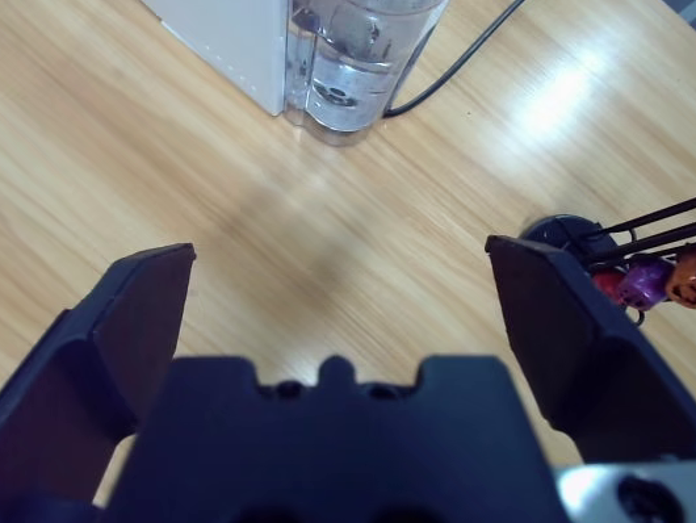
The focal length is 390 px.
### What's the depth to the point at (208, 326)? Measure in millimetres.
about 285 mm

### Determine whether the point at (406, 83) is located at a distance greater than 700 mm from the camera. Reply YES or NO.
NO

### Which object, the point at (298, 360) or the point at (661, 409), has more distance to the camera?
the point at (298, 360)

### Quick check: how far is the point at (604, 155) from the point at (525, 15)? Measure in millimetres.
about 162 mm

